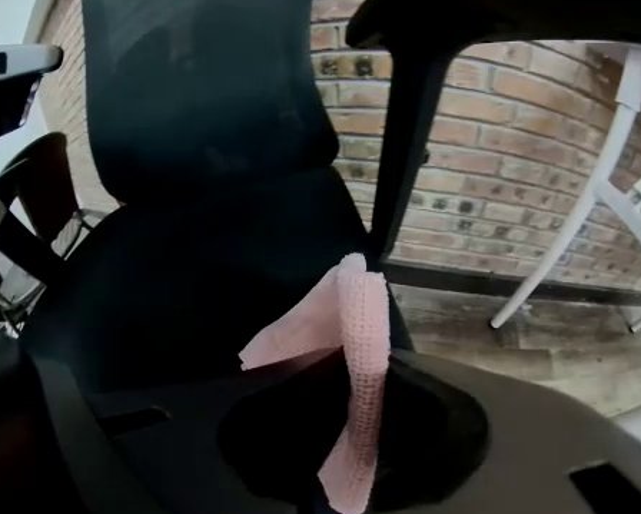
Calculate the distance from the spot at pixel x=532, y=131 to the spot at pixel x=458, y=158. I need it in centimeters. about 17.0 cm
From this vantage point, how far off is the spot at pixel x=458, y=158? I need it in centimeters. about 35.8 cm
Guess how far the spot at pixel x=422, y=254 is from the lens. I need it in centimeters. about 57.9 cm
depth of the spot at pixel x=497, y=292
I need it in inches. about 21.8 in
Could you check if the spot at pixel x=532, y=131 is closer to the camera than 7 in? no
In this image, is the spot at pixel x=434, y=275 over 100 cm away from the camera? no
